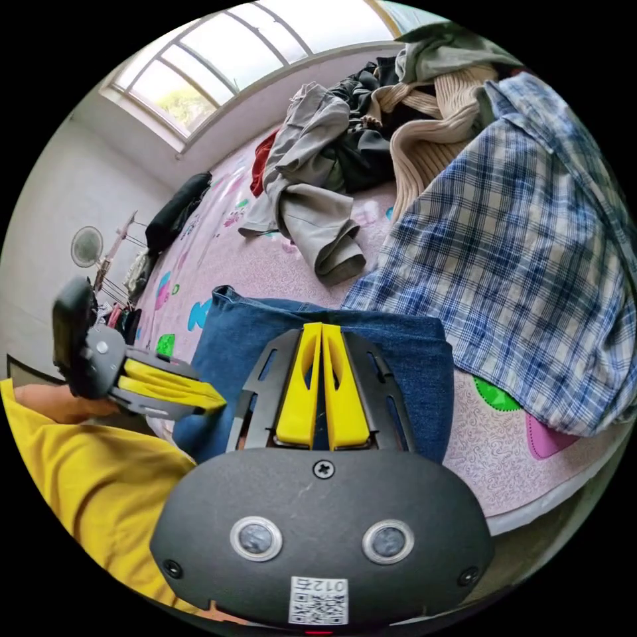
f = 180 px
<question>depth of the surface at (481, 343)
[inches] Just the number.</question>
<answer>7.0</answer>
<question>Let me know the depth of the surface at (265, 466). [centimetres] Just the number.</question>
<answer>4.4</answer>
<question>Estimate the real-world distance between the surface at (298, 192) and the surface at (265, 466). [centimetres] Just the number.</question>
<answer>43.1</answer>
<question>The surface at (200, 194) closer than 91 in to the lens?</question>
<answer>yes</answer>
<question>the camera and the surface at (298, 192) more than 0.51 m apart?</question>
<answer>no</answer>
